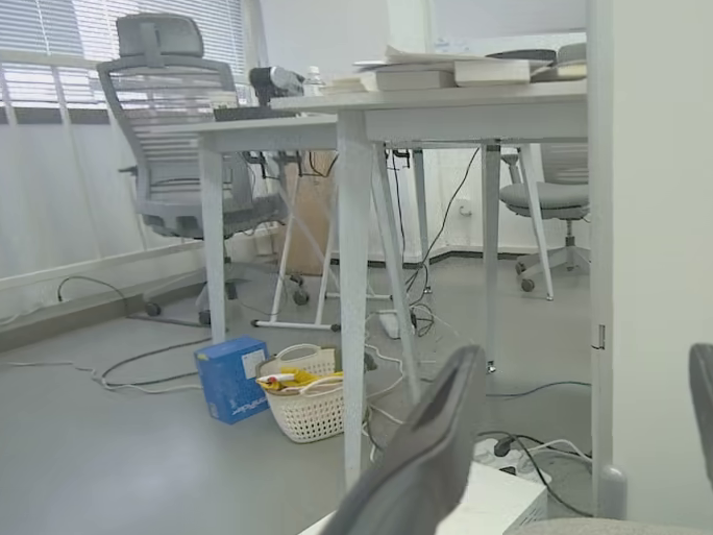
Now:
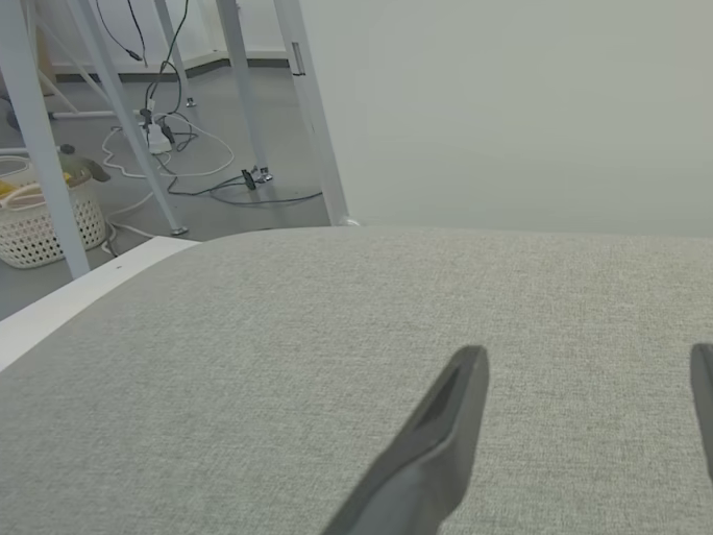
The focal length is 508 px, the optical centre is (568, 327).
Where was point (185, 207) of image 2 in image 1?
[424, 393]
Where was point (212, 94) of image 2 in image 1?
[443, 281]
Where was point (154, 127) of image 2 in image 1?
[405, 316]
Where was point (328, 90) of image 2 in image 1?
[622, 363]
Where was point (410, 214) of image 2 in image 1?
[675, 473]
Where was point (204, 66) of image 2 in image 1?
[439, 258]
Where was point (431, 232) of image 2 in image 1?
out of view
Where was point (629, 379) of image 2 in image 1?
out of view
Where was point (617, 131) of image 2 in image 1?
out of view
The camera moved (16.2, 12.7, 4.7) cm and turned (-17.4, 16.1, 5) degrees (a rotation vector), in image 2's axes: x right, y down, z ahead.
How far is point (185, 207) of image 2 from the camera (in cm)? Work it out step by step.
Match in image 1: (424, 393)
Lens distortion: too large to triangulate
Estimated depth ~ 130.2 cm
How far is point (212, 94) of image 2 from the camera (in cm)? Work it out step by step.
Match in image 1: (443, 281)
Lens distortion: too large to triangulate
Estimated depth ~ 224.7 cm
